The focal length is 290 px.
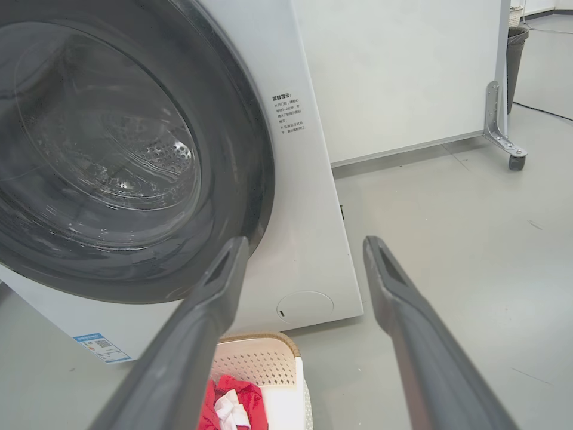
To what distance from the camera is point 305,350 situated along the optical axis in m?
0.594

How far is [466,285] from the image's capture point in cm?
59.7

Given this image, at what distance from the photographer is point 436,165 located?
1044 millimetres

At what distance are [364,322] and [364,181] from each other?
0.623 m

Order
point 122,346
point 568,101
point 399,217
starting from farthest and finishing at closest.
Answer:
point 568,101 → point 399,217 → point 122,346

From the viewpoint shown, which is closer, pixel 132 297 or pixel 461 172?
pixel 132 297

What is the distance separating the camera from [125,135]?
0.477 meters

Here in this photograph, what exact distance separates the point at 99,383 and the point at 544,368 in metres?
0.917

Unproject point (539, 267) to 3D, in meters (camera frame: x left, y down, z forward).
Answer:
(-0.546, 0.112, 0.573)

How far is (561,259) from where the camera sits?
569 mm

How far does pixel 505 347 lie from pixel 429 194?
0.538m

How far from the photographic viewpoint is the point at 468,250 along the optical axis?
26.60 inches

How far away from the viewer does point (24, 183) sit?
0.478 metres

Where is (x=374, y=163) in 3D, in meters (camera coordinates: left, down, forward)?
(-0.354, -0.209, 1.178)

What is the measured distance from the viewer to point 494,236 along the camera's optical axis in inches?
26.93

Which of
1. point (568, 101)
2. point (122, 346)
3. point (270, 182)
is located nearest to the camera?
point (270, 182)

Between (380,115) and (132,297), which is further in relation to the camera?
(380,115)

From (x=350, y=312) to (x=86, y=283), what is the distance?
1.568ft

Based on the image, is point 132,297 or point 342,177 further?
point 342,177

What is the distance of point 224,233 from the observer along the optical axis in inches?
17.68

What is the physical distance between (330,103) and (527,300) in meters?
0.745

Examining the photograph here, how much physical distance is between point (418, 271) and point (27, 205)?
0.748 meters

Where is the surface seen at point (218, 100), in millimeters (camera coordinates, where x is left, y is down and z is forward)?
(77, -131, 358)
